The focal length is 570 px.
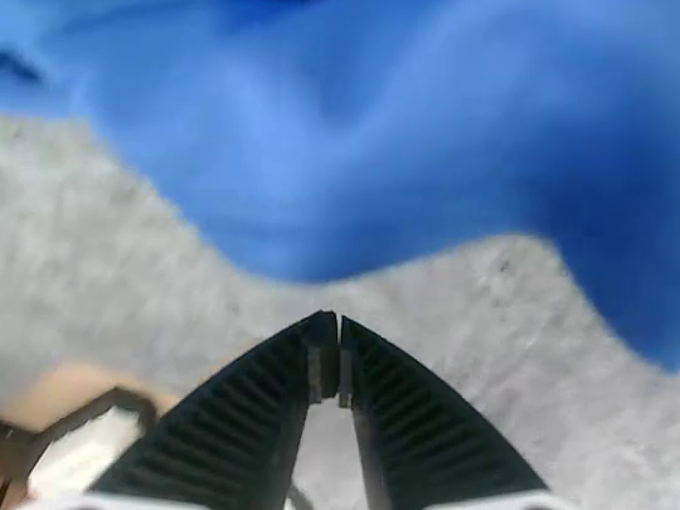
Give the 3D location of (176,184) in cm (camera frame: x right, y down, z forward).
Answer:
(-4.2, -1.8, 14.9)

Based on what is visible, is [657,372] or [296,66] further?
[657,372]

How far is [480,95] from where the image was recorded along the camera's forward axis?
12.1 centimetres

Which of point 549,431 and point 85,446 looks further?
point 85,446

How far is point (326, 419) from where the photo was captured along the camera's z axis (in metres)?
0.20

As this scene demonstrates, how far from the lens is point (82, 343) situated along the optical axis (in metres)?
0.20

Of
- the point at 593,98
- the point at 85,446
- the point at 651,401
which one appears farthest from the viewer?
the point at 85,446

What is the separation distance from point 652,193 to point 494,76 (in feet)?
0.15

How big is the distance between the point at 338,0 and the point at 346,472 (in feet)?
0.55

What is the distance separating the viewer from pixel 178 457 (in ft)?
0.29

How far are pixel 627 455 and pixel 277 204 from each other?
139 millimetres

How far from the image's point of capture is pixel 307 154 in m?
0.14

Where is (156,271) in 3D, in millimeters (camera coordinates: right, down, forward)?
(-54, 5, 173)

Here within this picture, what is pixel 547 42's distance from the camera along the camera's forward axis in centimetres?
11.2

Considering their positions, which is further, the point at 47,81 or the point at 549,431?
the point at 549,431

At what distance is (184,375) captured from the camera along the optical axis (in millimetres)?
201

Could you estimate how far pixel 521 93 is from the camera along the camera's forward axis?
0.391 feet

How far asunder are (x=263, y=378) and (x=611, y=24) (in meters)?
0.10

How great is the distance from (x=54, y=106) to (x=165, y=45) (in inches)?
1.43

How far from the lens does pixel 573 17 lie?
0.355 feet

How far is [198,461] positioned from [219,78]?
0.268ft

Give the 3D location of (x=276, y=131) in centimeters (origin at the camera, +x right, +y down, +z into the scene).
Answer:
(-1.5, -2.9, 13.4)

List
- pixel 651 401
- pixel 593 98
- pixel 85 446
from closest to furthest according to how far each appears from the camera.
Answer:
pixel 593 98 → pixel 651 401 → pixel 85 446
